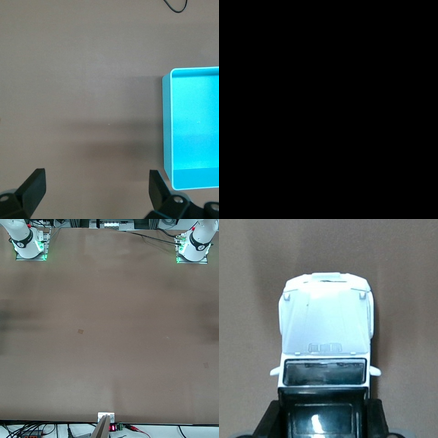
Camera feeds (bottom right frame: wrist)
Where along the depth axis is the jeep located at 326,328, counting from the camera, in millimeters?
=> 151 mm
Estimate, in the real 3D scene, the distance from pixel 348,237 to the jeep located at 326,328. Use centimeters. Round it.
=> 5 cm
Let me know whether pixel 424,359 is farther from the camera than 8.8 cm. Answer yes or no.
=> yes
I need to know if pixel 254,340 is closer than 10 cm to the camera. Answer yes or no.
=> no
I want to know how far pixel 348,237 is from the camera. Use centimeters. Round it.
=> 16 cm
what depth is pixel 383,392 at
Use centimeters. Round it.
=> 18 cm
